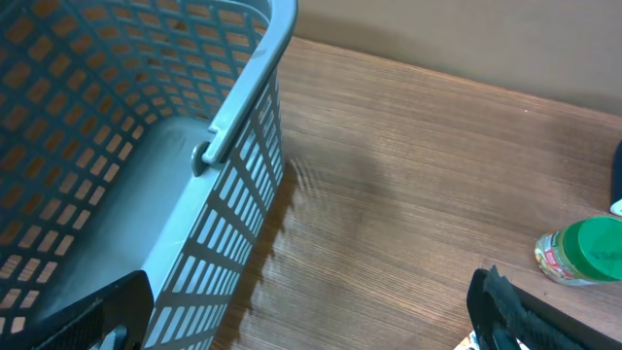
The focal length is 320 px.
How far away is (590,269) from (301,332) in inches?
12.78

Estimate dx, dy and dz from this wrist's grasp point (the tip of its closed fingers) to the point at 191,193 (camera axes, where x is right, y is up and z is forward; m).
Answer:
(-0.067, 0.024, 0.082)

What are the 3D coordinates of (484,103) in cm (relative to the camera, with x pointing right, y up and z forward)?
(27.7, 11.6, 50.2)

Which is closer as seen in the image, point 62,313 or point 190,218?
point 62,313

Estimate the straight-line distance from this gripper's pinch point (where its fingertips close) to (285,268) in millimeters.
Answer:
344

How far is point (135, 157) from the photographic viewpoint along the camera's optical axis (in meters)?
0.495

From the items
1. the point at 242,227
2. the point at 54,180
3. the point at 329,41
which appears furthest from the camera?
the point at 329,41

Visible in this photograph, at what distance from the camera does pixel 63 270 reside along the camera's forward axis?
1.403 ft

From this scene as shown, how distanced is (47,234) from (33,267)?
0.062 meters

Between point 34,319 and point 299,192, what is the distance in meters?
0.384

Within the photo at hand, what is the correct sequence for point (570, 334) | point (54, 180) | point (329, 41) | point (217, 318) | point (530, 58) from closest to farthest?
1. point (570, 334)
2. point (217, 318)
3. point (54, 180)
4. point (530, 58)
5. point (329, 41)

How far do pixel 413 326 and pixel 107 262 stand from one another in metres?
0.417

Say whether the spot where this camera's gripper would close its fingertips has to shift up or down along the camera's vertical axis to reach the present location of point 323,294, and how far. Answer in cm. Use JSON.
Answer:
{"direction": "down", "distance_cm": 12.0}

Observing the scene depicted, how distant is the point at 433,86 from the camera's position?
20.63 inches

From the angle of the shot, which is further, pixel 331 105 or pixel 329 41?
pixel 329 41

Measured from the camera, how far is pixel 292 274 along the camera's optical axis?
422 millimetres

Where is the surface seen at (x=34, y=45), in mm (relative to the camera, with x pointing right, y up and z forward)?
(-294, 139, 331)

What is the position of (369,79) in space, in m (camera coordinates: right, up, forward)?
(0.099, 0.165, 0.540)

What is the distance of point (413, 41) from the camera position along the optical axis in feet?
1.679

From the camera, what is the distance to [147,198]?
18.45 inches

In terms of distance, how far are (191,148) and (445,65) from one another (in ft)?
1.444

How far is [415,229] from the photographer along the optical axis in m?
0.431

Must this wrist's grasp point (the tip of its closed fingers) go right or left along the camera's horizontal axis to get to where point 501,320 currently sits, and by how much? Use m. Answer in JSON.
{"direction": "right", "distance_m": 0.049}

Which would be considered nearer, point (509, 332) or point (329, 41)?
point (509, 332)

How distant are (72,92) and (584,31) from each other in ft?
2.119

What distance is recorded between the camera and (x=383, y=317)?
0.391 m

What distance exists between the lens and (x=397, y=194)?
0.454 metres
